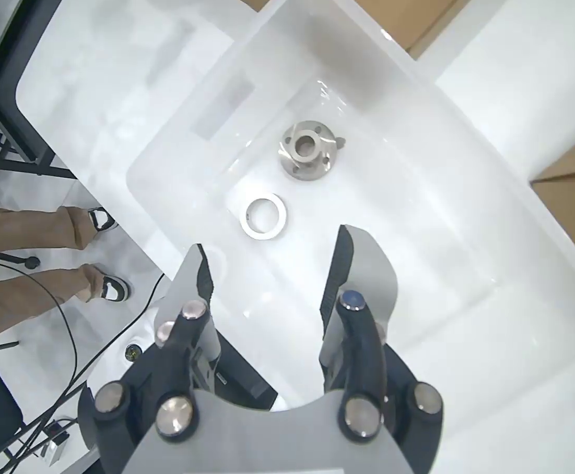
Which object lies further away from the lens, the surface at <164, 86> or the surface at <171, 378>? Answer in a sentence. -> The surface at <164, 86> is the more distant one.
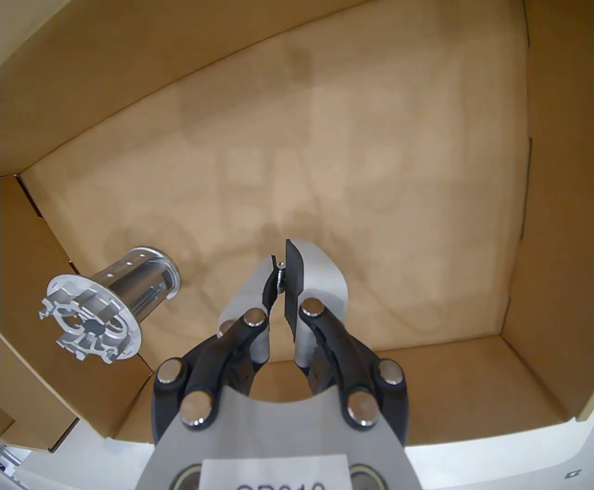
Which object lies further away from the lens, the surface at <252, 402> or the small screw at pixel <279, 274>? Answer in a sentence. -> The small screw at pixel <279, 274> is the more distant one.
